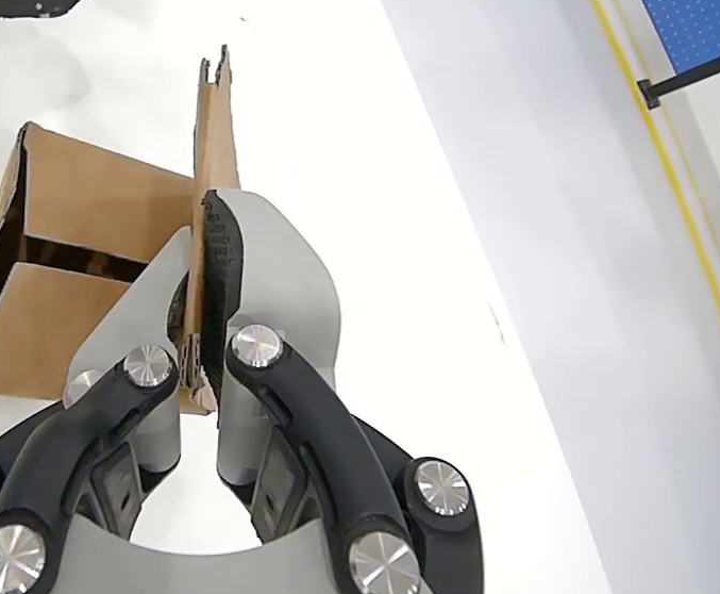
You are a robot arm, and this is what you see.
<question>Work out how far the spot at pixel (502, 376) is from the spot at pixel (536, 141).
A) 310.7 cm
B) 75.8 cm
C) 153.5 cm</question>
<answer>C</answer>
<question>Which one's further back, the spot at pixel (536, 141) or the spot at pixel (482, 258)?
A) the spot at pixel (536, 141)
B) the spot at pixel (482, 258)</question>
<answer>A</answer>
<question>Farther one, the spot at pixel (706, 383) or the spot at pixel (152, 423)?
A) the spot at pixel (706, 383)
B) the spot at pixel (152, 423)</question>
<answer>A</answer>
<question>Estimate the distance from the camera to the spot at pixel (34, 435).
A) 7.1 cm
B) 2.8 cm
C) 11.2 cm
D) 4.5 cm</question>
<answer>A</answer>
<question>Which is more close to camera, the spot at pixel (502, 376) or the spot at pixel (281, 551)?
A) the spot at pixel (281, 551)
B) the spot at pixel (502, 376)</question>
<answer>A</answer>
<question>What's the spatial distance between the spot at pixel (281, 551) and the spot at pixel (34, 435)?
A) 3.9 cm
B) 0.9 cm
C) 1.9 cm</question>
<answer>A</answer>
